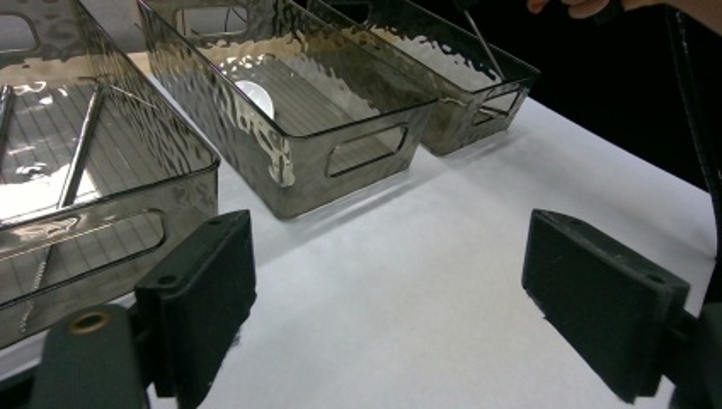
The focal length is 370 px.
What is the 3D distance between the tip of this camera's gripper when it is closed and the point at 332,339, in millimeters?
132

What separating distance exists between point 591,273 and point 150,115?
280 mm

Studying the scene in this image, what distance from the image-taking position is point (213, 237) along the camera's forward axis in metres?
0.079

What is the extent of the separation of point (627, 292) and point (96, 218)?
196 mm

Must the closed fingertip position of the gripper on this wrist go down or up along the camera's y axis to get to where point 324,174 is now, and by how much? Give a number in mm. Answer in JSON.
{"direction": "up", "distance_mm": 30}

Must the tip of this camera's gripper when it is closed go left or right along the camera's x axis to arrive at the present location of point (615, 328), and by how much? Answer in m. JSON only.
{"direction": "right", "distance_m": 0.040}

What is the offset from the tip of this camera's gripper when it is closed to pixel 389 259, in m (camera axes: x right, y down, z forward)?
(0.011, 0.033, 0.161)

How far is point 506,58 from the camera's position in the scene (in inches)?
17.63

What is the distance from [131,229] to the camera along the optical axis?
0.792 ft

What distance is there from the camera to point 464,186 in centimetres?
36.2

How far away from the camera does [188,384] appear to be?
0.065 metres

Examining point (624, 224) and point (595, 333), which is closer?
point (595, 333)

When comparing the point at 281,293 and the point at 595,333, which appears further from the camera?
the point at 281,293

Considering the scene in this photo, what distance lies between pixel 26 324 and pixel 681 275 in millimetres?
483

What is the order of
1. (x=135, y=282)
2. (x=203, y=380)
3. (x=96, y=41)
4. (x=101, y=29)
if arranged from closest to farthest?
(x=203, y=380) → (x=135, y=282) → (x=101, y=29) → (x=96, y=41)

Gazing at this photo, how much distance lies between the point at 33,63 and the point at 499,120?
1.517ft

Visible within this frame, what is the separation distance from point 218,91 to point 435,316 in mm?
226

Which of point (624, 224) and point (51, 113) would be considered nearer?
point (51, 113)

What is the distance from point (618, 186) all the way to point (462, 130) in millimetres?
214

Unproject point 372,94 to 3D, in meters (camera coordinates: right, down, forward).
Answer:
(0.011, -0.111, 0.370)

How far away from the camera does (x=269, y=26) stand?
1.465 feet

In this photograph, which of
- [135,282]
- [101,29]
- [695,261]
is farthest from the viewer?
[695,261]

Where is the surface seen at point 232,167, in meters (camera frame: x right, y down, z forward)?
(-0.107, -0.031, 0.307)

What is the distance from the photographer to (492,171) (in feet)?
1.293

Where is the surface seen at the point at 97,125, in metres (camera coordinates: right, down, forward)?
(-0.220, -0.067, 0.307)

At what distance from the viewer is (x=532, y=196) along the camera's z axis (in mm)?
375

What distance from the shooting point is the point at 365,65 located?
36.5 cm
